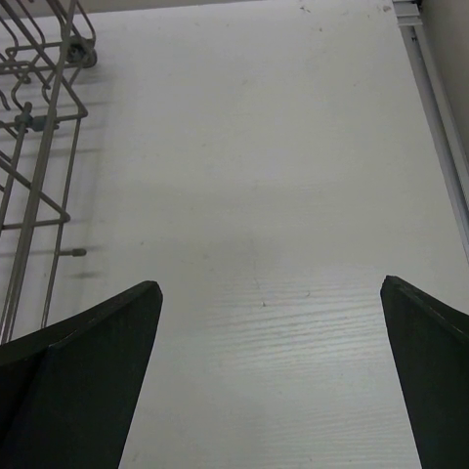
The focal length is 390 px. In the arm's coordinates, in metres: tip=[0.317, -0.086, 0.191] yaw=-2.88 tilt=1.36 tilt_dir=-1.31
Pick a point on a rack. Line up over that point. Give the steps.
Rack: pixel (24, 70)
Going straight down, the gripper lands at: (285, 365)
Gap right in the picture: about -0.284 m
Gap up in the picture: about 0.312 m
Picture right, in the arm's axes = (cos(yaw), sin(yaw)) = (cos(-2.88), sin(-2.88)) = (-0.966, -0.259)
Picture up, in the arm's axes = (-sin(yaw), cos(yaw)) = (0.259, -0.966)
Move = gap right * picture right + gap up * picture up = -0.284 * (-0.966, -0.259) + 0.312 * (0.259, -0.966) = (0.355, -0.228) m
Goal = tip + move = (0.317, -0.086) + (0.355, -0.228) = (0.672, -0.314) m
Distance to move = sqrt(0.355^2 + (-0.228)^2) = 0.422 m
Lined up to begin with (within 0.02 m)? 0.422 >= 0.02, so no
